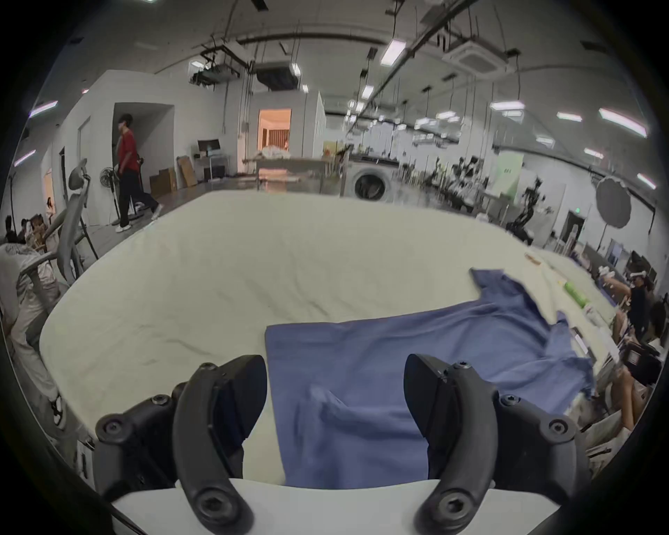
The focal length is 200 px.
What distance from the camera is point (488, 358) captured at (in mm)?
239

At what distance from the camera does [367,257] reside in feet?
1.603

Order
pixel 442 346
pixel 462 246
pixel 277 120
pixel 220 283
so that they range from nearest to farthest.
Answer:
pixel 442 346
pixel 220 283
pixel 462 246
pixel 277 120

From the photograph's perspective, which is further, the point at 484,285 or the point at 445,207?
the point at 445,207

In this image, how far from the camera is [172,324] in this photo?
23.5 cm

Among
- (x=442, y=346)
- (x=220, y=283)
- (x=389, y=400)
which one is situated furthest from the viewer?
(x=220, y=283)

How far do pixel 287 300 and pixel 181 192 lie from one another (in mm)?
5347

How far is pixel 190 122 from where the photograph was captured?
3.434 m

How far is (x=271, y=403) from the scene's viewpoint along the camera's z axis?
17.8 centimetres

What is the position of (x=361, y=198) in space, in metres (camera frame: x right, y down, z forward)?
(0.318, -0.832, 2.253)

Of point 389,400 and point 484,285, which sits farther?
point 484,285

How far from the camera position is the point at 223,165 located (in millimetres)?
4949

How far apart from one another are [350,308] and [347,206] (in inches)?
25.75

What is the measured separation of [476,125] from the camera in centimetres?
456.7

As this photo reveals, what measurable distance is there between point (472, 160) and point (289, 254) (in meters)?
5.655

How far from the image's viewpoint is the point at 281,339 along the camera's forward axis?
25.5 cm

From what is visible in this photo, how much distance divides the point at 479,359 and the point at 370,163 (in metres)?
2.164

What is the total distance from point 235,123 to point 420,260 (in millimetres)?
7065

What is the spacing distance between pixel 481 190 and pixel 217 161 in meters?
7.684

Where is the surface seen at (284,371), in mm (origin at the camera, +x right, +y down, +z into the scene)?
(-61, 125, 213)

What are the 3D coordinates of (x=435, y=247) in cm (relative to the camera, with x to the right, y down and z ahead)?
(33.2, -6.8, 60.0)

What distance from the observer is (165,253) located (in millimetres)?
392
